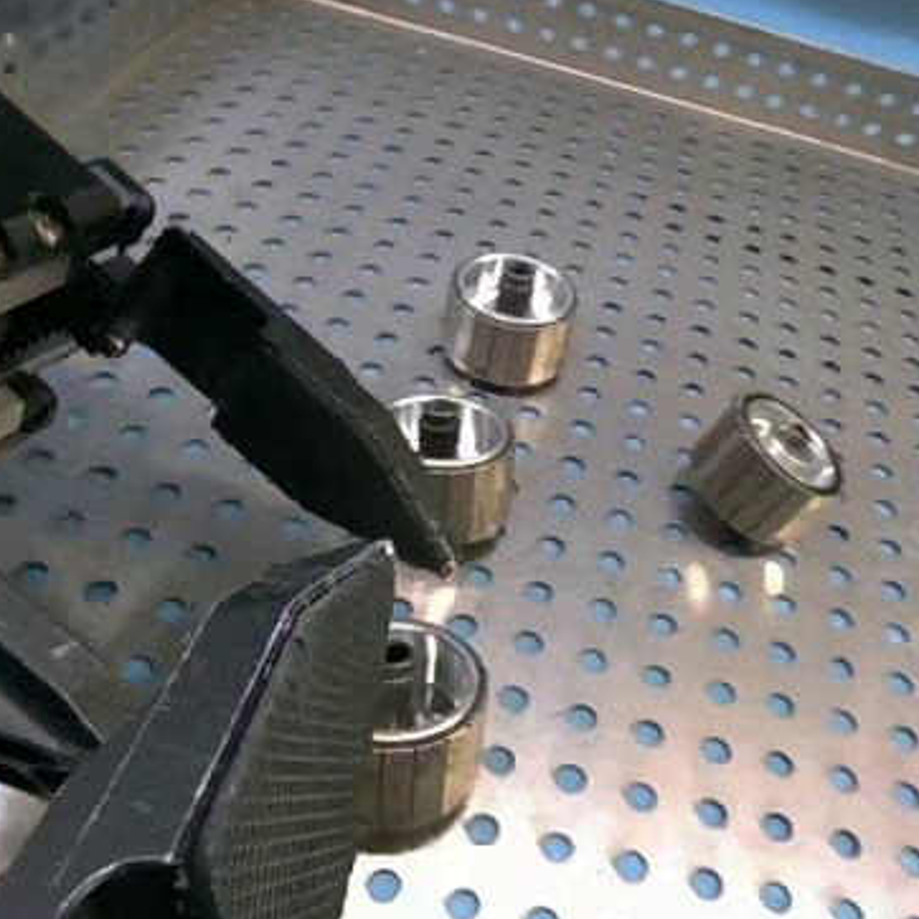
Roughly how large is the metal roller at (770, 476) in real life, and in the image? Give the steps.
Real span ≈ 3.3 cm
Edge pixels: (715, 421), (809, 514)
Apparent span = √((809 - 715)² + (514 - 421)²) = 132 px
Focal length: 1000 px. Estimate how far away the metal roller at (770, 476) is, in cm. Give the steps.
Distance = focal length × real span / apparent span = 1000 × 3.3 / 132 = 25.0 cm
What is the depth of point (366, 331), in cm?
28.6
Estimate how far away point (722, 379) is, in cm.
31.0
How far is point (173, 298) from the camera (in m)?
0.18
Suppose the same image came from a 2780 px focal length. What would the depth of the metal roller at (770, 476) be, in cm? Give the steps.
Distance = focal length × real span / apparent span = 2780 × 3.3 / 132 = 69.5 cm
